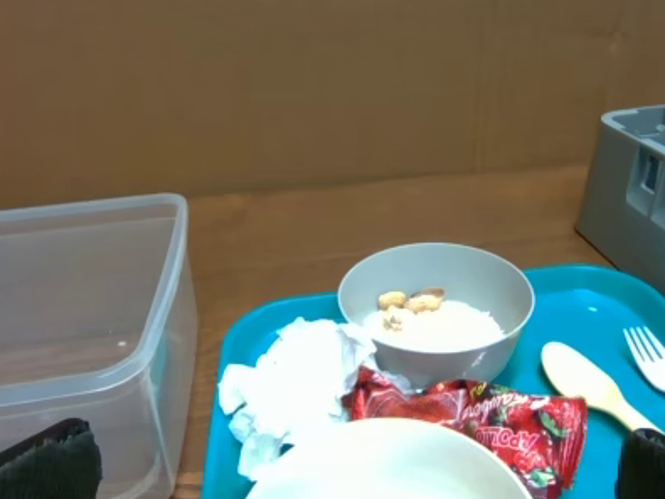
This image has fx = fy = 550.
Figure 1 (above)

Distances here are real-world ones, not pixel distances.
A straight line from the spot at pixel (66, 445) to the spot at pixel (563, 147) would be 63 centimeters long.
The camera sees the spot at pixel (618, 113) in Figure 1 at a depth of 45 centimeters.
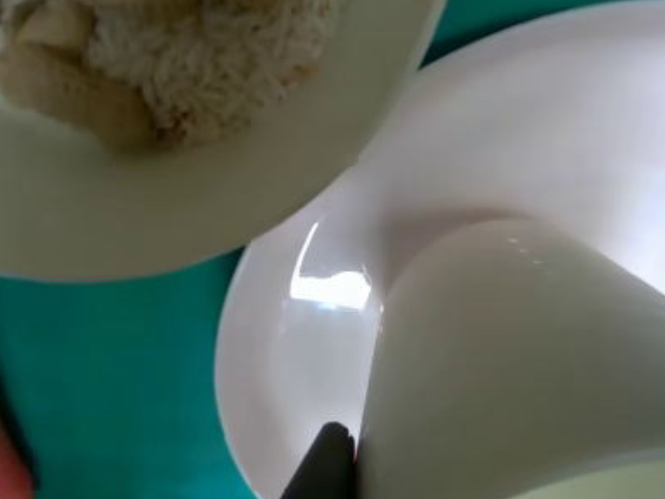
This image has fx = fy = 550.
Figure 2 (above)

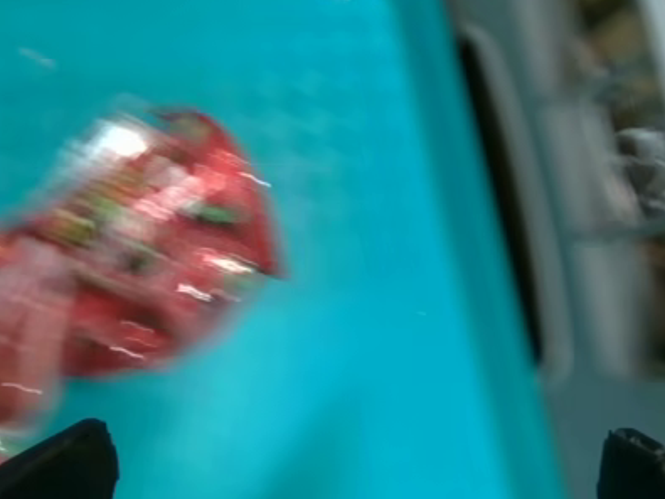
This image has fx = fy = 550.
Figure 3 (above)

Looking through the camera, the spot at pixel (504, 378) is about 22 centimeters away.
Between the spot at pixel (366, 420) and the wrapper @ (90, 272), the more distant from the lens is the spot at pixel (366, 420).
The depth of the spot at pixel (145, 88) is 20 centimeters.
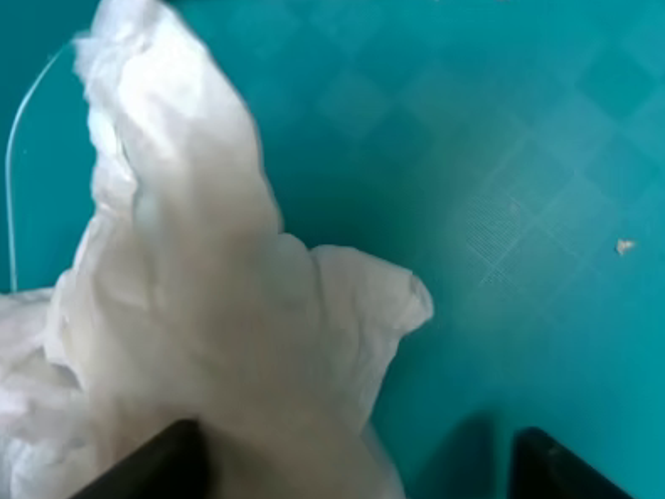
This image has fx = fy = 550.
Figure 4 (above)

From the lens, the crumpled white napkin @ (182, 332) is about 10 centimeters away.
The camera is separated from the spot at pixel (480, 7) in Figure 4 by 11 centimeters.
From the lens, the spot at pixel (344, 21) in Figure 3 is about 24 centimeters away.
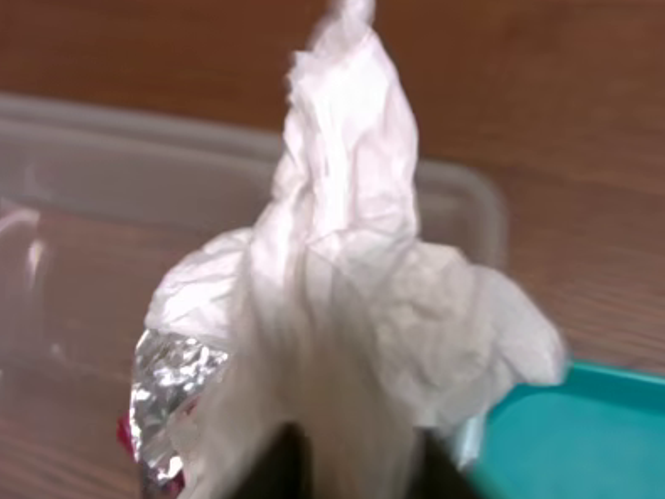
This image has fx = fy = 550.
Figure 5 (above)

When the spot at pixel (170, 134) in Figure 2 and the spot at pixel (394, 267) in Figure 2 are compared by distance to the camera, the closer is the spot at pixel (170, 134) in Figure 2.
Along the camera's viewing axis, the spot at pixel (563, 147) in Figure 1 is 61 centimeters out.
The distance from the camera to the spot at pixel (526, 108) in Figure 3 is 22 centimeters.
